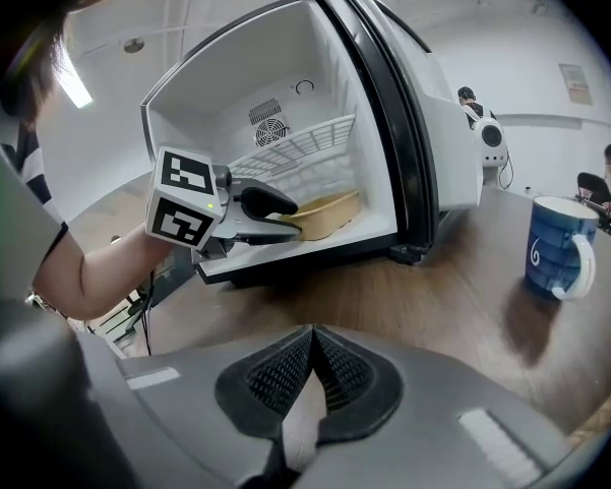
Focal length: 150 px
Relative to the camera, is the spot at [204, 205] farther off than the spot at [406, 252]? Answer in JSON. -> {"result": false}
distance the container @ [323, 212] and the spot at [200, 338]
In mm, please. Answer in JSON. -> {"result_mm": 281}
